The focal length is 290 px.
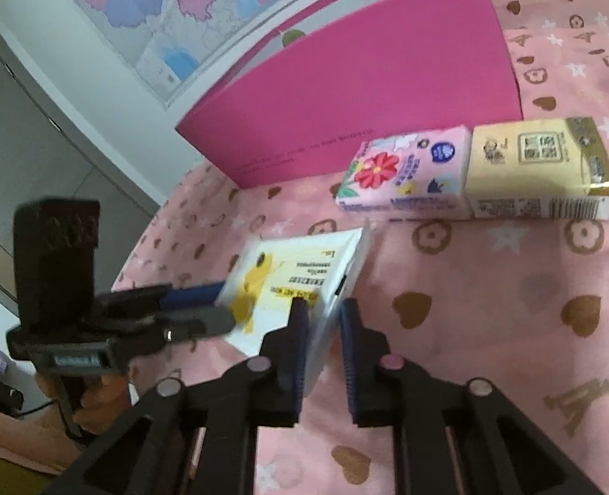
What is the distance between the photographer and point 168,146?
921mm

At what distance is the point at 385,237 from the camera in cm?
16.0

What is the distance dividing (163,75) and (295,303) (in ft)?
2.477

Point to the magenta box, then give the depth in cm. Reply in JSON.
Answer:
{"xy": [371, 94], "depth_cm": 14.7}

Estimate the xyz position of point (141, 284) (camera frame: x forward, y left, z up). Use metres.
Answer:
(0.366, 0.232, -0.054)

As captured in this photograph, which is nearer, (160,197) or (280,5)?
(280,5)

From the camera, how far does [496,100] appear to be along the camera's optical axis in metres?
0.112

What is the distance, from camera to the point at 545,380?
70mm

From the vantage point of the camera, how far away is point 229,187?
354 millimetres

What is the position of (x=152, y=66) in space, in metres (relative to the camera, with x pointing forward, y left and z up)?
(0.574, 0.404, 0.461)

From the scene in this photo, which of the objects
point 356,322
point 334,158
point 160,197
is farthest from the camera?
point 160,197

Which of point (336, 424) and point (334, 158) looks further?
point (334, 158)

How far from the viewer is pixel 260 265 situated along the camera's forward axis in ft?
0.611

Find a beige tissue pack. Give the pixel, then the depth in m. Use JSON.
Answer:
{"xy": [538, 174], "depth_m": 0.091}

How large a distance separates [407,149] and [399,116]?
0.077ft

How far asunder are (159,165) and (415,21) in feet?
4.099

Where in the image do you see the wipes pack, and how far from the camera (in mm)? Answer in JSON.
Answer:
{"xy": [286, 284], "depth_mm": 158}

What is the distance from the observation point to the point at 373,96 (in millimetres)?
148

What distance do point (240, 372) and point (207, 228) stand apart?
0.268 m

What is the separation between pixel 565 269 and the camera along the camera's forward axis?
0.277 feet

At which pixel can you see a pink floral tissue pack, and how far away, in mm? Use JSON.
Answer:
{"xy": [405, 172], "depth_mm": 141}
